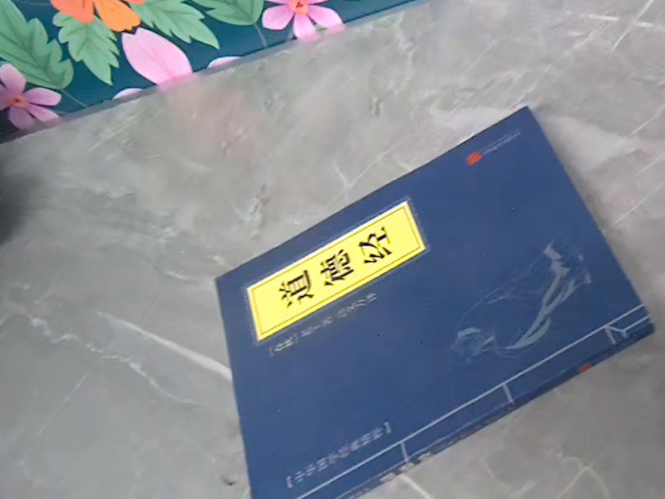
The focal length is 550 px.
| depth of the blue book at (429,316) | 25 centimetres |
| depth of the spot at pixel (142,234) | 41 centimetres |
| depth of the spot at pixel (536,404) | 22 centimetres |
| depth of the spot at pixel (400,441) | 23 centimetres |
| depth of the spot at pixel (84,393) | 36 centimetres |
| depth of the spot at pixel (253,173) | 38 centimetres |
